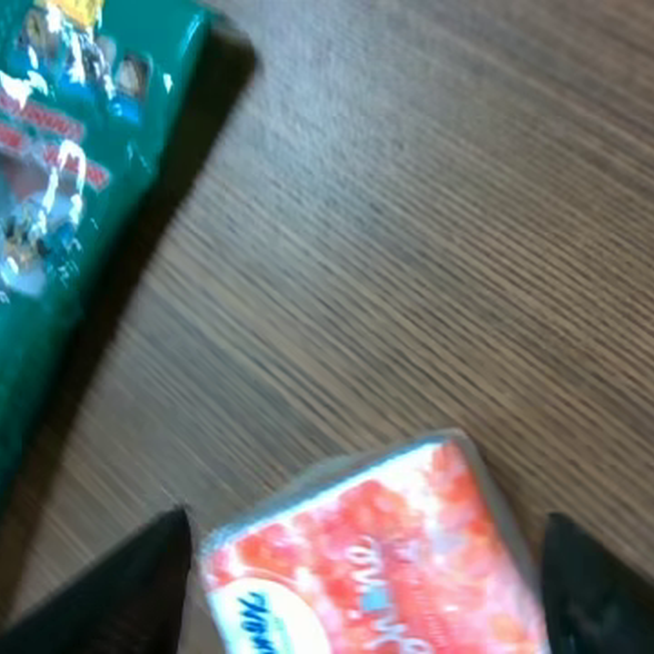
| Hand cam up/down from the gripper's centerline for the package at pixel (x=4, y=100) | up |
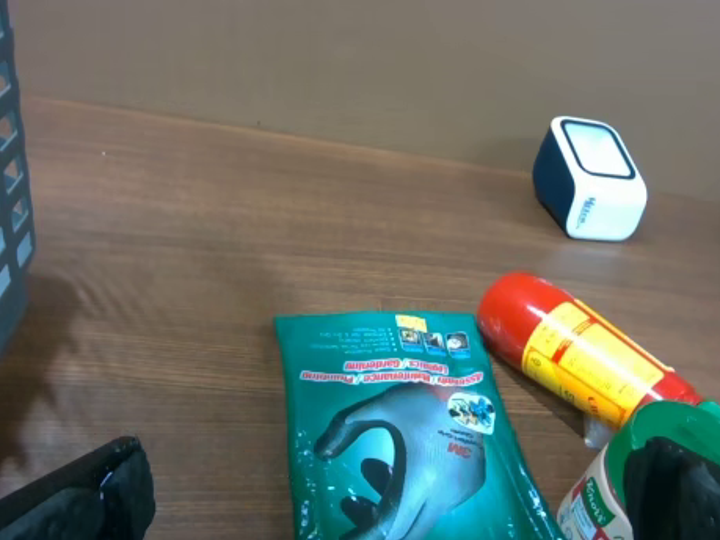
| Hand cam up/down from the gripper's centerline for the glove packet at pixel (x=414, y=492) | down |
